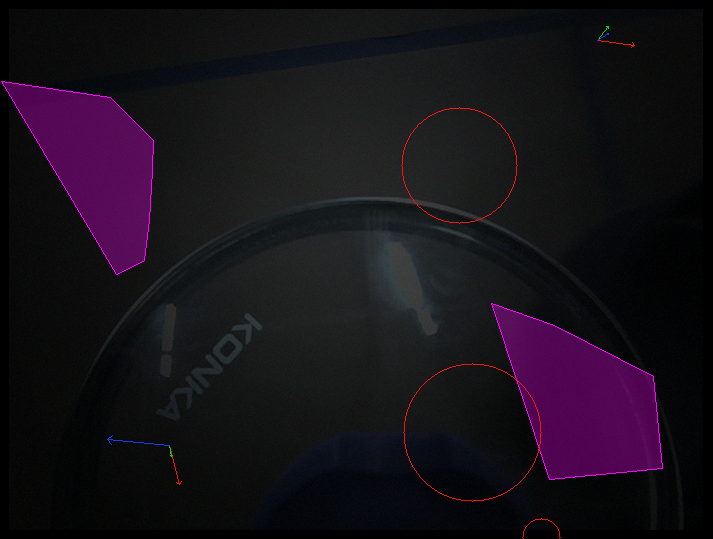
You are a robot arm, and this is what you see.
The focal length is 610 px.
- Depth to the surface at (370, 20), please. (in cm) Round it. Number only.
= 32
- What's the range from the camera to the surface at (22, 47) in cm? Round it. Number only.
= 30
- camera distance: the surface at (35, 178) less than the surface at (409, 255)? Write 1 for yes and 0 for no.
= 0
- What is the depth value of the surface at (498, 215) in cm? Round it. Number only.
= 32
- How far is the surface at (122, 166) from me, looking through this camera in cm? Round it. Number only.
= 31
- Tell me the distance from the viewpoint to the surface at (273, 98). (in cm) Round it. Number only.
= 32
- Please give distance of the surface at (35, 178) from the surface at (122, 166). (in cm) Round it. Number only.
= 4
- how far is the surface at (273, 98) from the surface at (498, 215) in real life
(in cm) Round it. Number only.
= 13
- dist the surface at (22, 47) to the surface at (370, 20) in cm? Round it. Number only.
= 18
